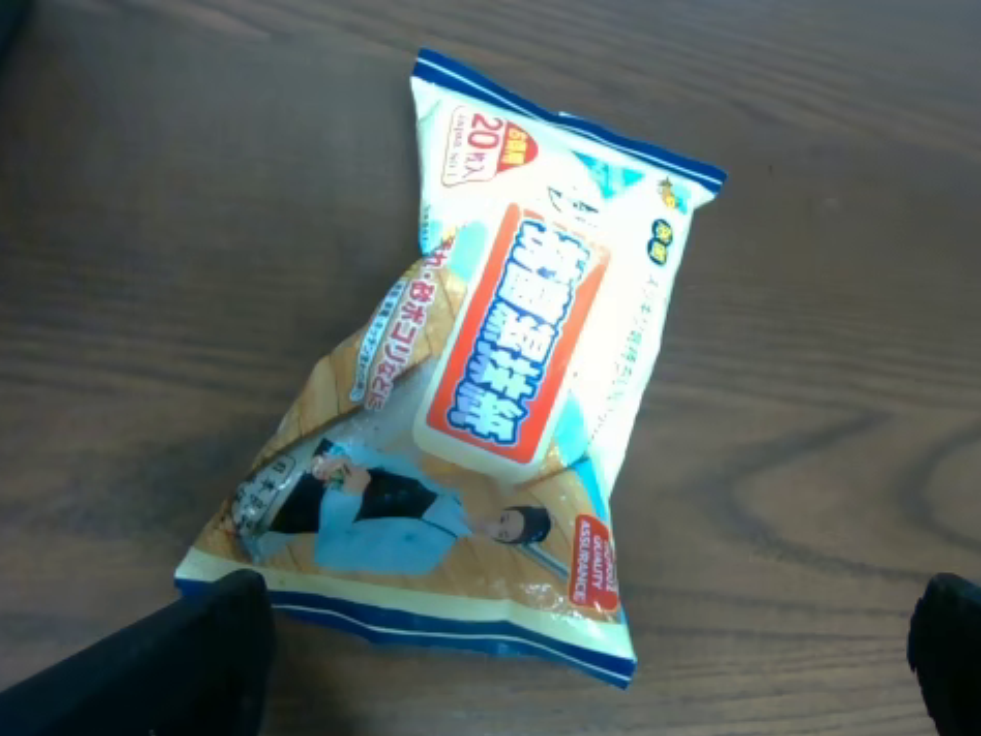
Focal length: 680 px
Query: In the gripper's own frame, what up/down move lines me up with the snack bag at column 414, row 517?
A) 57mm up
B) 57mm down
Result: B
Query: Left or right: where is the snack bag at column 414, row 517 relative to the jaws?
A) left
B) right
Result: A
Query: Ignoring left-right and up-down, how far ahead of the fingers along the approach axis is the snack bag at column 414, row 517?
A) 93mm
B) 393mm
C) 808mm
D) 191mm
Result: A
